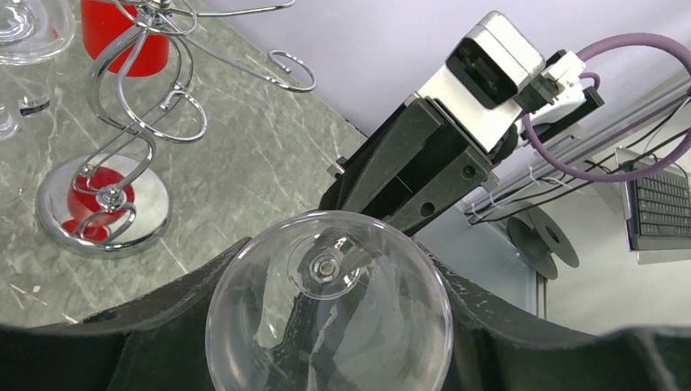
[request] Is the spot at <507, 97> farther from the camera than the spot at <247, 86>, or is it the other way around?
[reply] The spot at <247, 86>
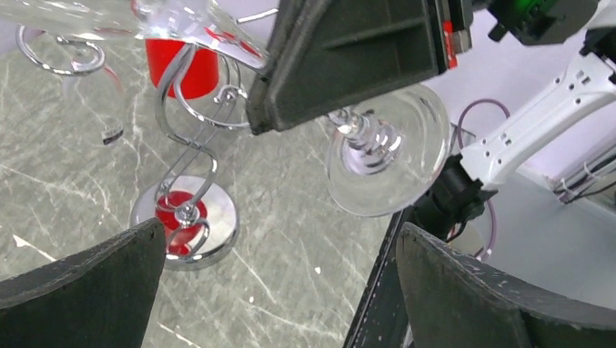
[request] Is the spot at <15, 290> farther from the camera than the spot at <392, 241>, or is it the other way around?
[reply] The spot at <392, 241>
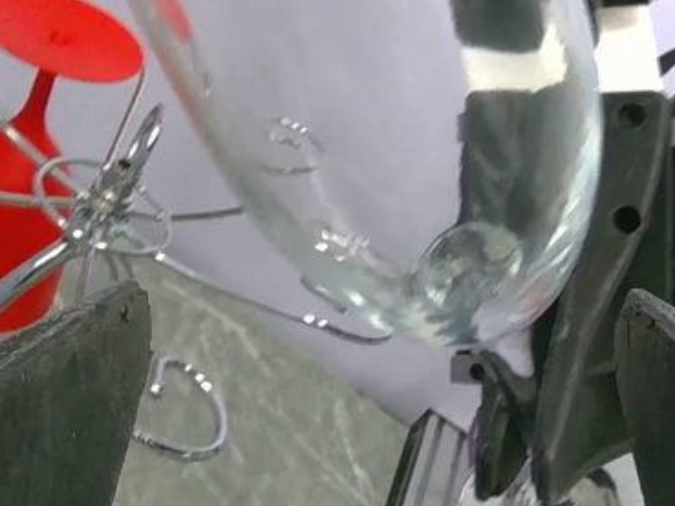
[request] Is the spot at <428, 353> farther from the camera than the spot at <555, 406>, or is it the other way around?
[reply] The spot at <428, 353>
